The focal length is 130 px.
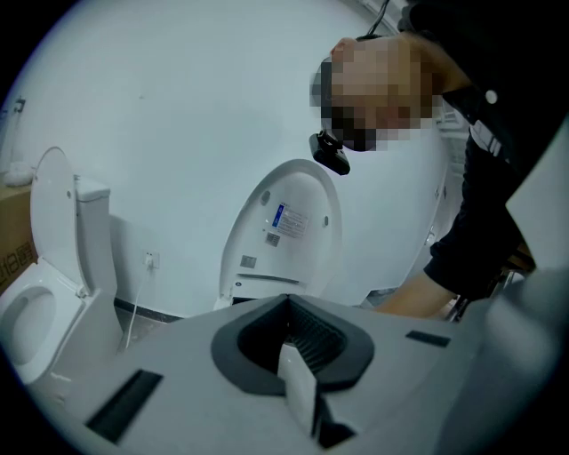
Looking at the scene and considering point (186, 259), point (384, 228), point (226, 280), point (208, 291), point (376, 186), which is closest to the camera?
point (226, 280)

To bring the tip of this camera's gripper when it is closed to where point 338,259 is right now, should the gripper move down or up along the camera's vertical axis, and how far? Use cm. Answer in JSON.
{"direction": "down", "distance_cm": 7.0}

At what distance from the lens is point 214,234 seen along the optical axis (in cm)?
49.6

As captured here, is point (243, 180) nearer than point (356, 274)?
Yes

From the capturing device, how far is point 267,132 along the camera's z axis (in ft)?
1.392

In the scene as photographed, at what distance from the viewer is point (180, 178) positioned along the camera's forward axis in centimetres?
38.7

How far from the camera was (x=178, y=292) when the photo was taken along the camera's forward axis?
52.0cm

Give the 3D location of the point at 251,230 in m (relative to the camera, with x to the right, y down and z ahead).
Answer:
(-0.109, 0.009, 0.435)

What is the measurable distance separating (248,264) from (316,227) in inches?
11.76

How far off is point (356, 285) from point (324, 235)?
0.728m

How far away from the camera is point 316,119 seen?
0.455m

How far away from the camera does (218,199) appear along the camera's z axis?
45.8 cm

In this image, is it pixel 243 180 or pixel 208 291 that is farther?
pixel 208 291

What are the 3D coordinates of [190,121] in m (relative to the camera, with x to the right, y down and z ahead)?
(-0.318, -0.363, 0.328)

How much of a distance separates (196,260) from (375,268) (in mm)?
1270

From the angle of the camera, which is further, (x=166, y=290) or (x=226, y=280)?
(x=166, y=290)

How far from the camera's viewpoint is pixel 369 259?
2.954 feet

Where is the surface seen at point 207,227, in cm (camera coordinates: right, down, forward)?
(-29.7, -0.4, 47.9)

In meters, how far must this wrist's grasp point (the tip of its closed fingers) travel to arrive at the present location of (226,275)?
0.383

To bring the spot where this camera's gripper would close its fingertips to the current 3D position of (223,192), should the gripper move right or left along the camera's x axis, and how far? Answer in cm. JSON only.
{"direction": "left", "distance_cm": 22.9}

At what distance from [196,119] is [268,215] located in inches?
16.64

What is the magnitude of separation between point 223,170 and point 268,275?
0.419 m

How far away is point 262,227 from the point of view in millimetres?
450

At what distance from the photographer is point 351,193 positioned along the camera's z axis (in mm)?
626

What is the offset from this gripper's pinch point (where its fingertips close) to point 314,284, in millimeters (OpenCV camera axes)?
(120, 191, 434)

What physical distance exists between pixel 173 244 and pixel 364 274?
122.3cm

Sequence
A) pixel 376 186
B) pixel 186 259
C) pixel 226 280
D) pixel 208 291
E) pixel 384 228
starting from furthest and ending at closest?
1. pixel 384 228
2. pixel 376 186
3. pixel 208 291
4. pixel 186 259
5. pixel 226 280
